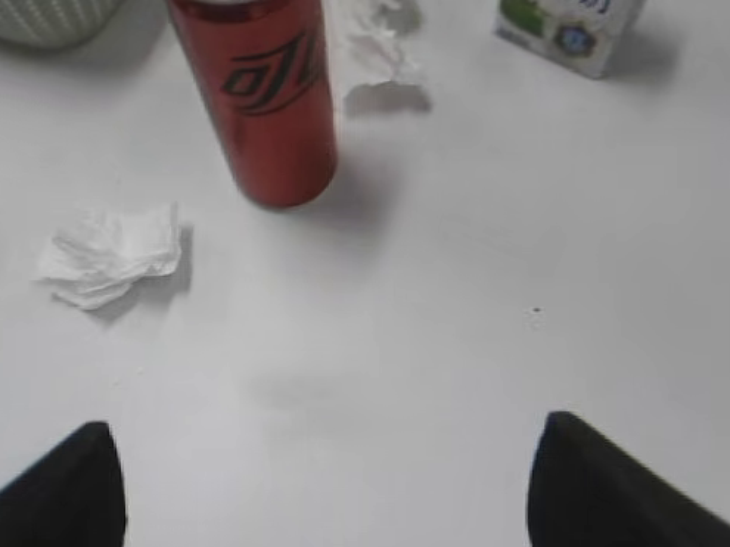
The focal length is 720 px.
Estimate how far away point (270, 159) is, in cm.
32.1
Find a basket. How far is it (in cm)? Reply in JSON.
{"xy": [33, 22], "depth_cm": 37.3}
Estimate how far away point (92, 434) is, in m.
0.113
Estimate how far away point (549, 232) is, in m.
0.355
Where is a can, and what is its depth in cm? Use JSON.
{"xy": [255, 52], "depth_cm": 25.5}
